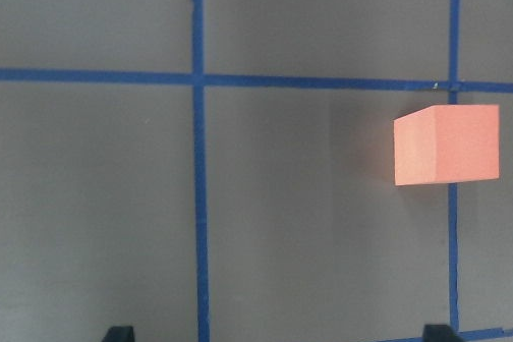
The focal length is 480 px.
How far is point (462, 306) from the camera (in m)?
0.458
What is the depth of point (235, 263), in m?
0.411
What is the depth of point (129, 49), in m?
0.387
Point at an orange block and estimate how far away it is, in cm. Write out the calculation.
Position in the image: (449, 141)
Endpoints: (445, 105), (447, 182)
Apparent span = sqrt((447 - 445)^2 + (182 - 105)^2) = 77 px
Actual span: about 6.2 cm
Depth = focal length * actual span / apparent span = 480 * 6.2 / 77 = 38.6 cm
